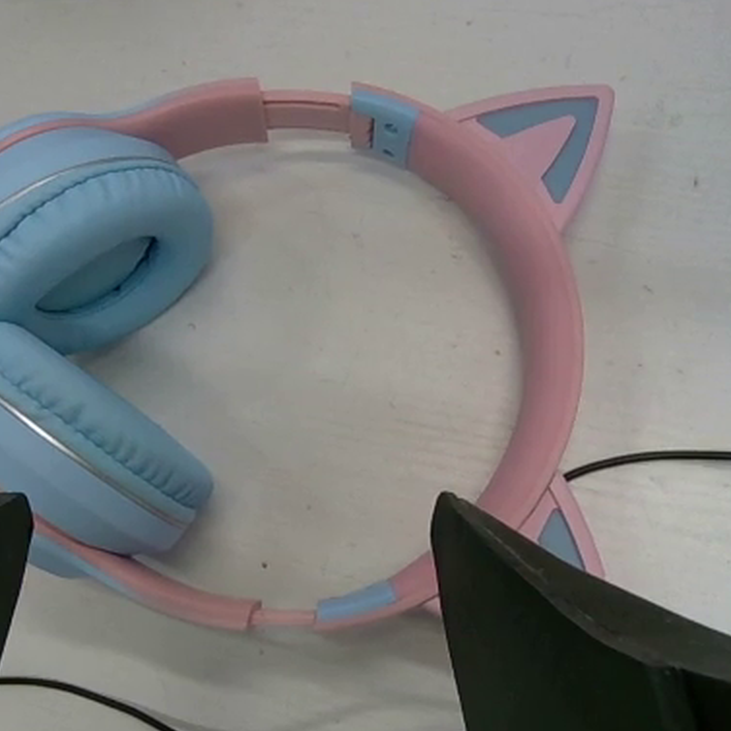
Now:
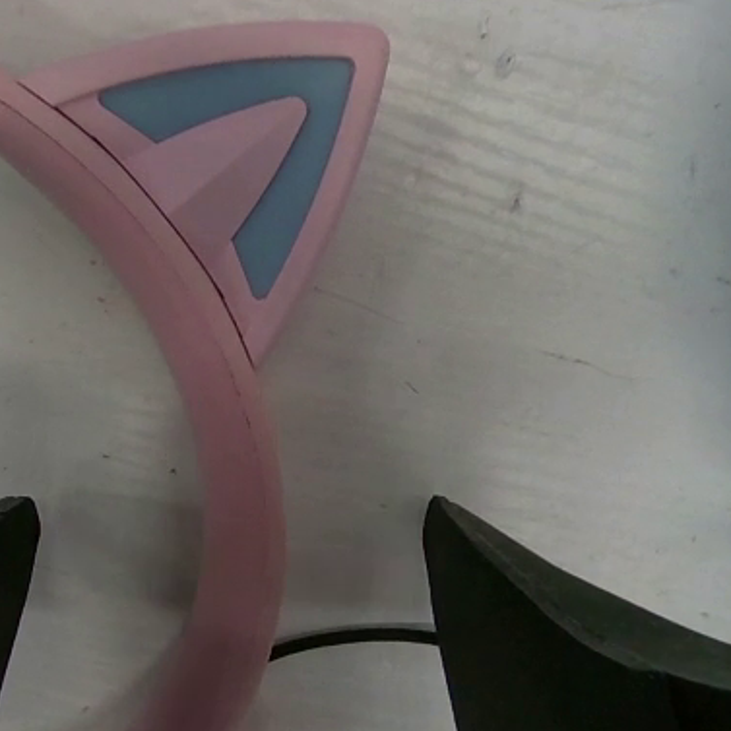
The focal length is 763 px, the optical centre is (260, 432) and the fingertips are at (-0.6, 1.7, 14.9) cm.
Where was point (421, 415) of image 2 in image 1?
[656, 304]
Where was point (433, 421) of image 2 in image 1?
[664, 307]
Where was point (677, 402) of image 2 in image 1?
out of view
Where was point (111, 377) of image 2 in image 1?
[458, 297]
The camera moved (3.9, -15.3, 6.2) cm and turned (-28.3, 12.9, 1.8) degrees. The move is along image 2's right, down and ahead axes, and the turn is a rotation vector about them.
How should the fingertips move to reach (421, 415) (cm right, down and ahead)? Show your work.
Match in image 1: (656, 304)
Lens distortion: small
With the camera's turn undone = (656, 304) rotated by (28.3, -12.9, -1.8) degrees = (509, -136)
Shift in y = -136 − 415 = -551 px
Pixels from centre = -136 − 432 = -568 px
Depth = (focal length × move down − pixels from centre × move ahead) / shift = (763 × (-15.3) − (-568) × 6.2) / (-551) = (-11673.9 − (-3521.6)) / (-551) = -8152.3 / (-551) = 14.8 cm
Right of the camera = (x − centre x) × depth / focal length = (421 − 260) × 14.8 / 763 = 3.1 cm
Down from the camera = (y − centre y) × depth / focal length = (415 − 432) × 14.8 / 763 = -0.3 cm
From the fingertips = (right, down, depth) − fingertips = (3.1, -0.3, 14.8) − (-0.6, 1.7, 14.9) = (3.7, -2.0, -0.1) cm
Between the fingers? maybe
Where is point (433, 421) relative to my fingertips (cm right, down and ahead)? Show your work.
Match in image 1: (664, 307)
Lens distortion: small
With the camera's turn undone = (664, 307) rotated by (28.3, -12.9, -1.8) degrees = (516, -131)
Shift in y = -131 − 421 = -552 px
Pixels from centre = -131 − 432 = -563 px
Depth = (focal length × move down − pixels from centre × move ahead) / shift = (763 × (-15.3) − (-563) × 6.2) / (-552) = (-11673.9 − (-3490.6)) / (-552) = -8183.3 / (-552) = 14.8 cm
Right of the camera = (x − centre x) × depth / focal length = (433 − 260) × 14.8 / 763 = 3.4 cm
Down from the camera = (y − centre y) × depth / focal length = (421 − 432) × 14.8 / 763 = -0.2 cm
From the fingertips = (right, down, depth) − fingertips = (3.4, -0.2, 14.8) − (-0.6, 1.7, 14.9) = (4.0, -1.9, -0.1) cm
Between the fingers? maybe
